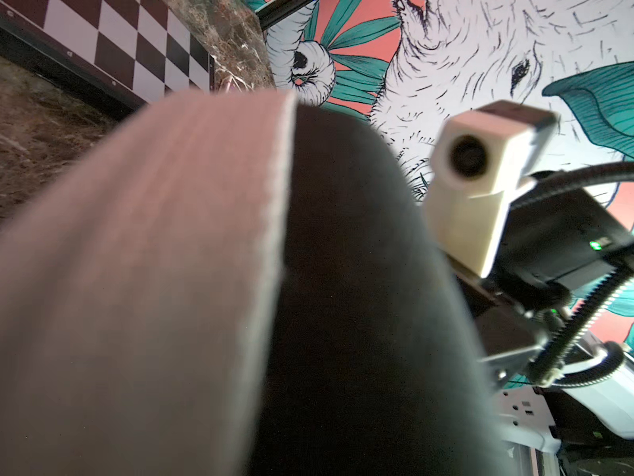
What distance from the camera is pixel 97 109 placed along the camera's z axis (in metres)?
0.212

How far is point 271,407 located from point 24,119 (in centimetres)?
24.9

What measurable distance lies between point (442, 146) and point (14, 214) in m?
0.257

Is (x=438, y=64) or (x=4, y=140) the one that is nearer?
(x=4, y=140)

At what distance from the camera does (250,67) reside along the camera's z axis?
503 mm

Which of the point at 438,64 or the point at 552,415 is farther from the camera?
the point at 438,64

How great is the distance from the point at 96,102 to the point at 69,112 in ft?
0.083

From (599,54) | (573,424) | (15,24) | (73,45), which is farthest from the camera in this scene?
(599,54)

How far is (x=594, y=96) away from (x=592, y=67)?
0.047 metres

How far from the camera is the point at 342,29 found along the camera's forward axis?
24.36 inches

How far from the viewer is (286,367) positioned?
0.053 metres

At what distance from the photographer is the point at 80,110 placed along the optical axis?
19.9cm

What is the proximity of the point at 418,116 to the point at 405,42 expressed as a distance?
149mm

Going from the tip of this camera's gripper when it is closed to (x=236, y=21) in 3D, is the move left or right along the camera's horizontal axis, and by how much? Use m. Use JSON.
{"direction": "left", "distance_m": 0.145}

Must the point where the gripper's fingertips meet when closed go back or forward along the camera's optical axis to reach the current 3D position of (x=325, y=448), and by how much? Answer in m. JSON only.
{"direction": "back", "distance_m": 0.049}

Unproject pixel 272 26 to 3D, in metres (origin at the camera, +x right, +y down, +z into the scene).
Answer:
(-0.116, -0.504, 0.658)

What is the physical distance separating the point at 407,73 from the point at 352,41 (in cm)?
14.5

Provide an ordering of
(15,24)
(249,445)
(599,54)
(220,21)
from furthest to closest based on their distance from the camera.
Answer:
(599,54), (220,21), (15,24), (249,445)

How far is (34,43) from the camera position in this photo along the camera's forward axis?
157mm

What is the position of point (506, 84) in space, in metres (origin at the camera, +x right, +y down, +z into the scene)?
(0.375, -0.288, 0.566)

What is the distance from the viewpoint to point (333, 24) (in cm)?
62.2

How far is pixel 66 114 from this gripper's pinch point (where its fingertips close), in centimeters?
25.1

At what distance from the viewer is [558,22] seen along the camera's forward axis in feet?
1.714

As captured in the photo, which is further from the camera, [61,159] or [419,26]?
[419,26]

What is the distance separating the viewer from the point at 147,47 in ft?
0.792

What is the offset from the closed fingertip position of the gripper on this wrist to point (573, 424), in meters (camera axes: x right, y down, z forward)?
(0.310, 0.157, 0.255)

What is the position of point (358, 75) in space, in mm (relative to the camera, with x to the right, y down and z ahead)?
(96, -360, 634)
